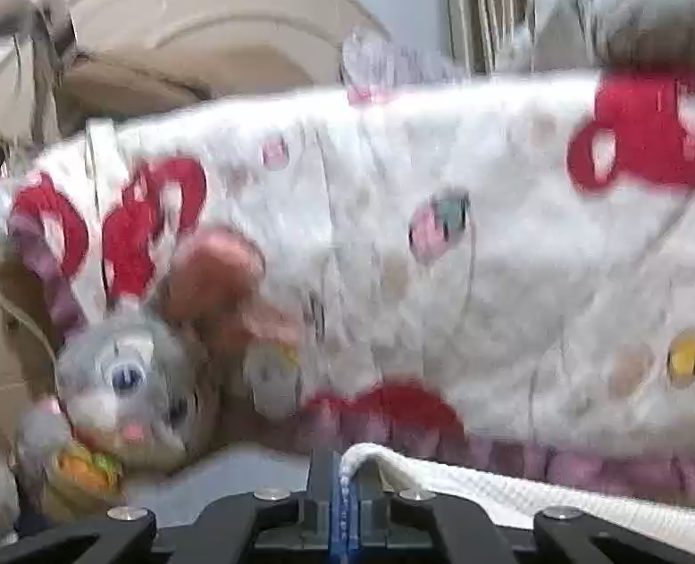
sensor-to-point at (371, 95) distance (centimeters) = 80
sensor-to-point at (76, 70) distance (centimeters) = 109
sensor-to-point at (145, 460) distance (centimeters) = 72
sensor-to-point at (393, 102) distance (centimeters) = 77
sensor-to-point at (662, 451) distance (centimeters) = 53
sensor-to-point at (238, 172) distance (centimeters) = 86
